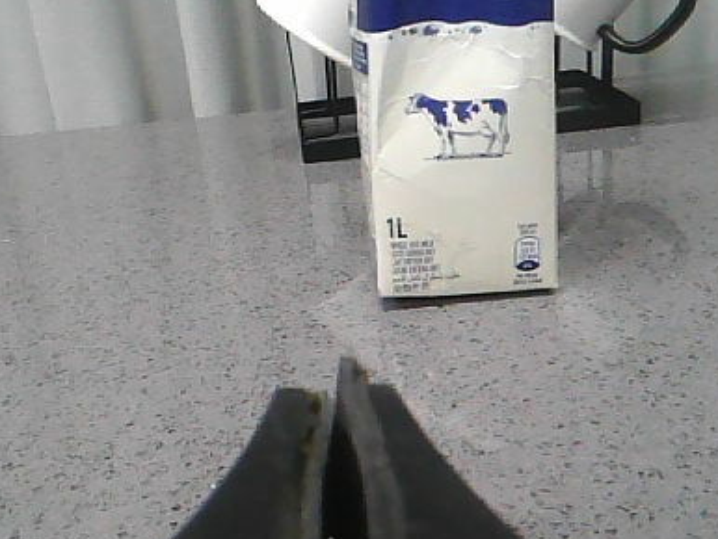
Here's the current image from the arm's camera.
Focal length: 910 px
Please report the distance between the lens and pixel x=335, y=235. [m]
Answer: 0.471 metres
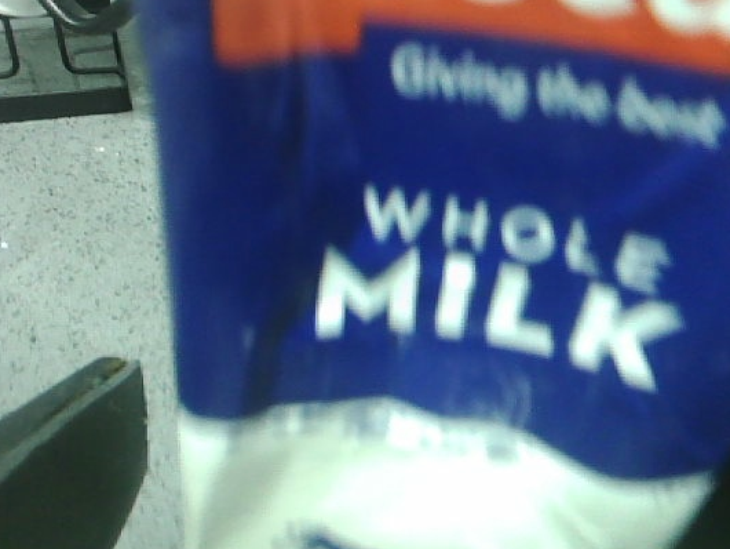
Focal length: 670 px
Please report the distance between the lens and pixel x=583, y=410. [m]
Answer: 0.069 metres
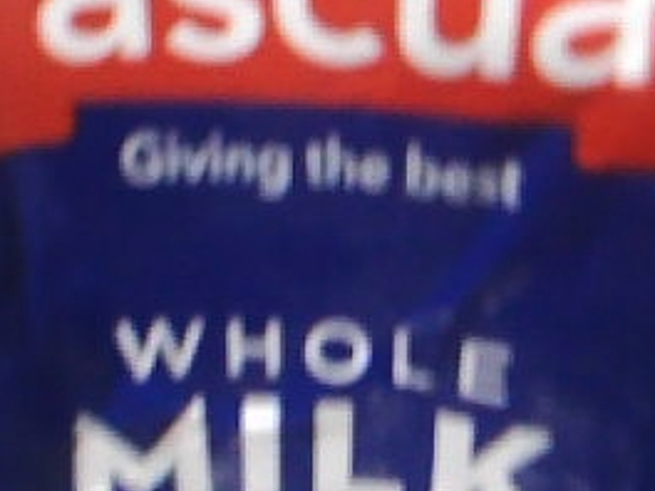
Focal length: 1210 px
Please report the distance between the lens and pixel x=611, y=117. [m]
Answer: 0.076 metres
